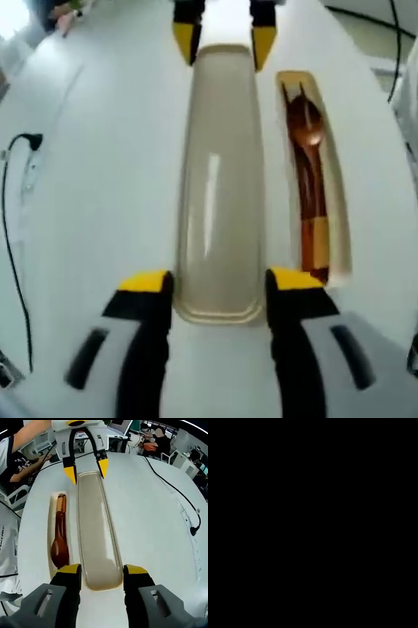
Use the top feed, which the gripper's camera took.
Of the open case at pixel <341, 221> and the lid at pixel <219, 181>, the one with the larger depth is the open case.
Of the brown spoon at pixel <304, 122> and the white table at pixel <95, 192>, the one with the larger depth is the white table.
The width of the lid at pixel <219, 181> is 53 mm.
